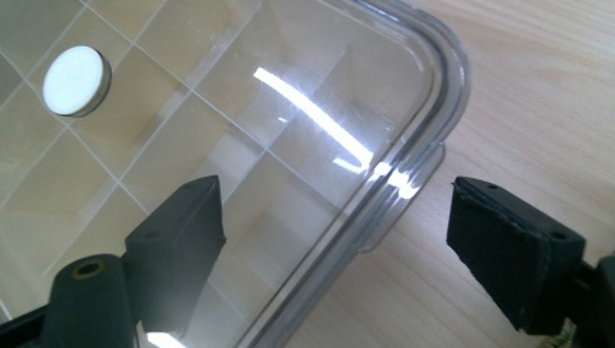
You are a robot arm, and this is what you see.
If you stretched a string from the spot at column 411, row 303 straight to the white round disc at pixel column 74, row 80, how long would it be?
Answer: Straight line: 19.9 centimeters.
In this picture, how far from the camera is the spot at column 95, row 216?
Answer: Maybe 16.8 centimeters.
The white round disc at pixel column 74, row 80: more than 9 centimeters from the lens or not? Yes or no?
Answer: Yes
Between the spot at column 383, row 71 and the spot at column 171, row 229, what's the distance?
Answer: Looks like 11.8 centimeters.
